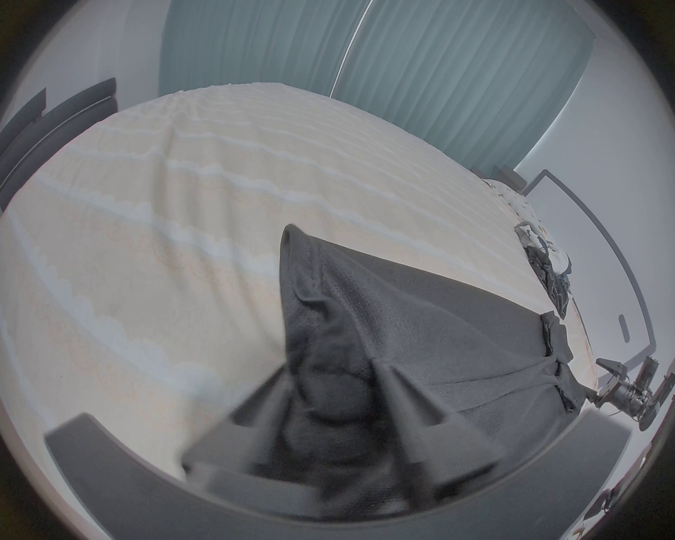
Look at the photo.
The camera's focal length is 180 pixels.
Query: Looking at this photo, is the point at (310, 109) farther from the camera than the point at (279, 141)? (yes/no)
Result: yes
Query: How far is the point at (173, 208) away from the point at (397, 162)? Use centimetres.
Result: 37.9 centimeters
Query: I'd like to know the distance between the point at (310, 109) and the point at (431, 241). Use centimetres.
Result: 50.6 centimeters
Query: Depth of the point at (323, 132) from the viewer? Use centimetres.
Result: 29.7 centimeters
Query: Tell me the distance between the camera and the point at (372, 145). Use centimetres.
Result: 35.1 centimeters
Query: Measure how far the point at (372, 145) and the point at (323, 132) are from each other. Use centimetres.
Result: 11.8 centimeters
